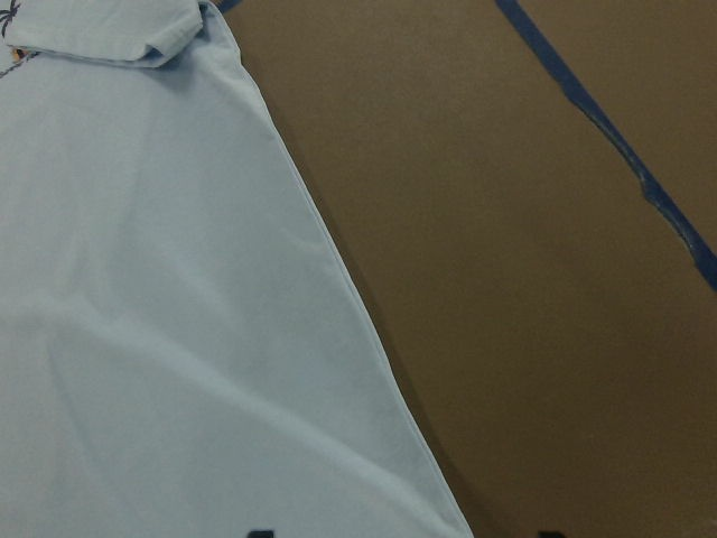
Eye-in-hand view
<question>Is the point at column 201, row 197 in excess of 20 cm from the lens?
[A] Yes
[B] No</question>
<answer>[A] Yes</answer>
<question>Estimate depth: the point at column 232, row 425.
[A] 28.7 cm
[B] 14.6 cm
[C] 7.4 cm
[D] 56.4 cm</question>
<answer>[A] 28.7 cm</answer>
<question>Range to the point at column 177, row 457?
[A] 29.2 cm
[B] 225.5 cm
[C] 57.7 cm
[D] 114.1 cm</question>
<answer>[A] 29.2 cm</answer>
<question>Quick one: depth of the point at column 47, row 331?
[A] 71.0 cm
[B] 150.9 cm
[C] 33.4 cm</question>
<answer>[C] 33.4 cm</answer>
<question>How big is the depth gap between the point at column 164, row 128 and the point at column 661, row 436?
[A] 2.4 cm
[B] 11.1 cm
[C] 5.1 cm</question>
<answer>[B] 11.1 cm</answer>
